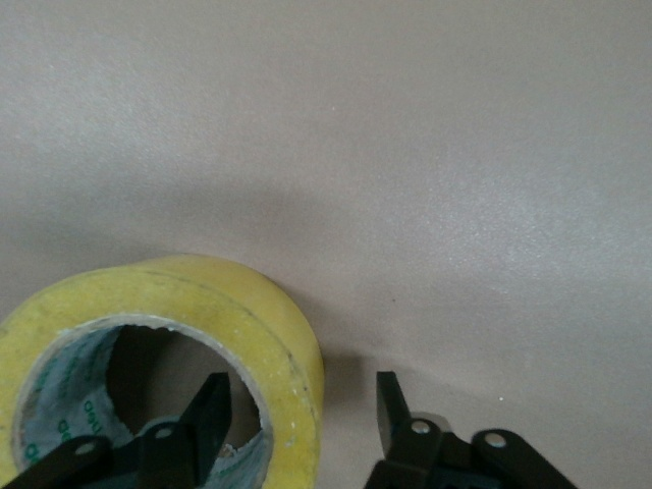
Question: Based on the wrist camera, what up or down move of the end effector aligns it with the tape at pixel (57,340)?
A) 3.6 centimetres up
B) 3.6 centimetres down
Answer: A

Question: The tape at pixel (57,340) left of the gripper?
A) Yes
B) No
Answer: A

